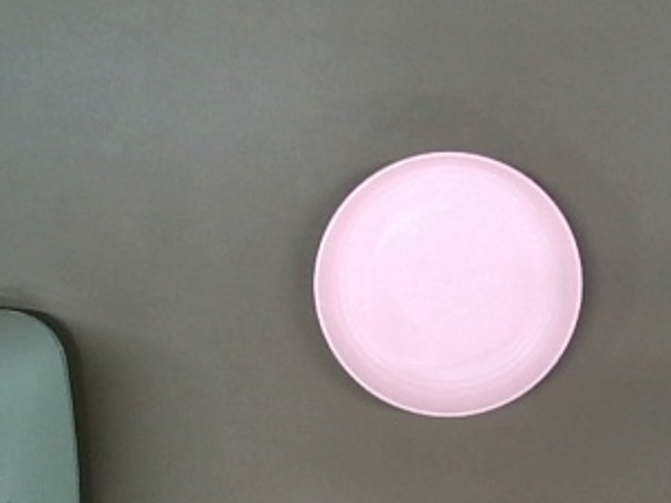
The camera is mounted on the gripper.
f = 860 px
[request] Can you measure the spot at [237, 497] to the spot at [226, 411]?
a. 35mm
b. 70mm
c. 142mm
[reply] b
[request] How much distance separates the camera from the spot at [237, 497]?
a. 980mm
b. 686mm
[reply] b
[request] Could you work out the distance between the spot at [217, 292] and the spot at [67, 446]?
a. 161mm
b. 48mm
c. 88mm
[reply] a
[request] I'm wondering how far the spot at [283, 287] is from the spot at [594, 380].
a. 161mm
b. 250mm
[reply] b
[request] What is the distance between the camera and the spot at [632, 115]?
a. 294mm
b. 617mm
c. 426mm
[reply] b
